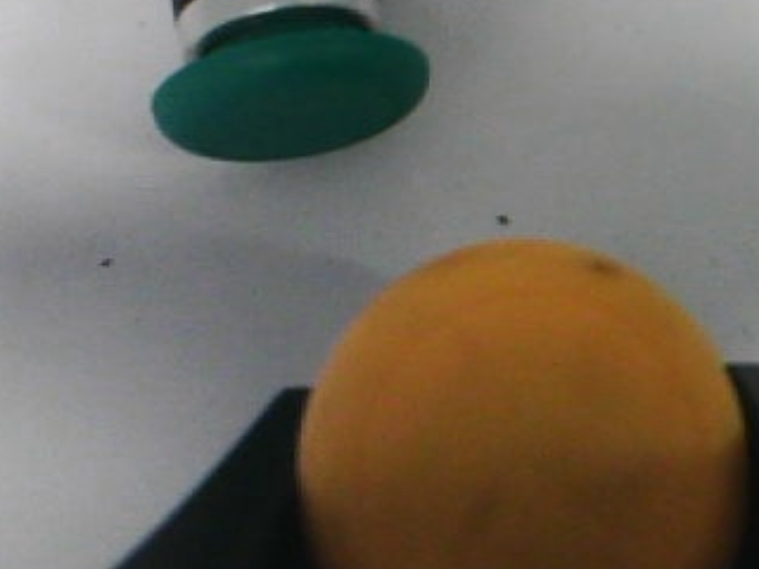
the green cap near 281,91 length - 4 centimeters
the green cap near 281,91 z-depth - 16 centimeters
